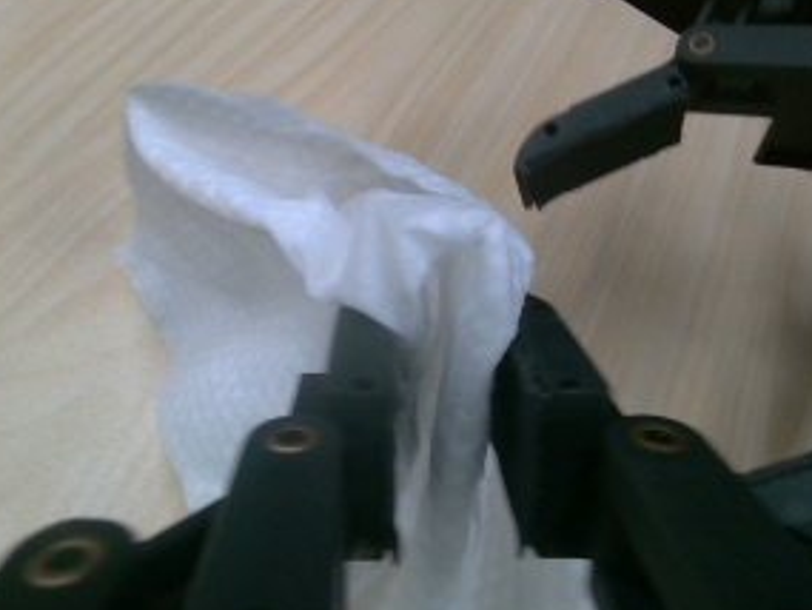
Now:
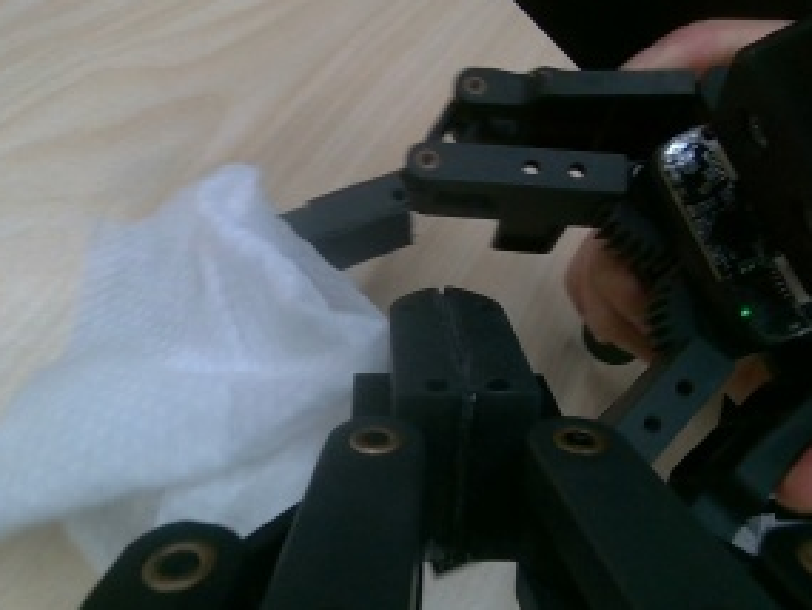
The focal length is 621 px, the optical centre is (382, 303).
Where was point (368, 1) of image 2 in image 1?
[425, 31]
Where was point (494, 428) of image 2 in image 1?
on the gripper
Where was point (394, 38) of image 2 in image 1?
[461, 66]
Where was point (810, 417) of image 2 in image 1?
moved
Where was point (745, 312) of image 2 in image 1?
moved
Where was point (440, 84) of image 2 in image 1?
[523, 106]
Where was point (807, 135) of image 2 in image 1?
moved
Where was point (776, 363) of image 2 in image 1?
moved
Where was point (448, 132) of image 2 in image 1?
moved
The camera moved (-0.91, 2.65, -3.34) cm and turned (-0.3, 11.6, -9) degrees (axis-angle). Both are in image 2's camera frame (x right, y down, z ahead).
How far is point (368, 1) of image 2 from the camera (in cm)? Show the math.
Same point in image 1: (425, 31)
Lens distortion: small
With the camera's turn undone = (425, 31) rotated by (0.3, -11.6, 9) degrees = (342, 27)
Parallax in x = 342 − 368 = -26 px
Pixels from centre = 342 − 382 = -40 px
Depth = (focal length × move right − pixels from centre × move ahead) ÷ parallax = (621 × (-0.91) − (-40) × (-3.34)) ÷ (-26) = (-565.11 − 133.6) ÷ (-26) = -698.71 ÷ (-26) = 26.9 cm
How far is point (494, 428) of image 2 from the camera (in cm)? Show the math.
Same point in image 1: it moves with the camera, so can't triangulate
Depth ≈ 7.2 cm
